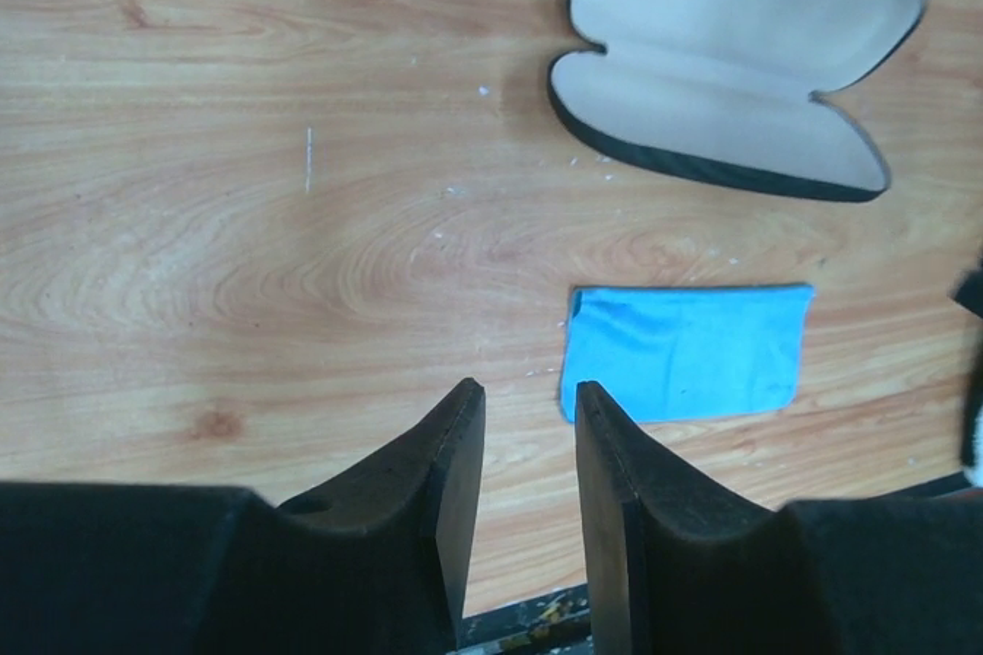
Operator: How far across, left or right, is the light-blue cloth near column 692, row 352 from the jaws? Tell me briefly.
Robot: Should be 7.7 cm to the right.
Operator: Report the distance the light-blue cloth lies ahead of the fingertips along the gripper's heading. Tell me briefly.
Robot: Approximately 10.3 cm.
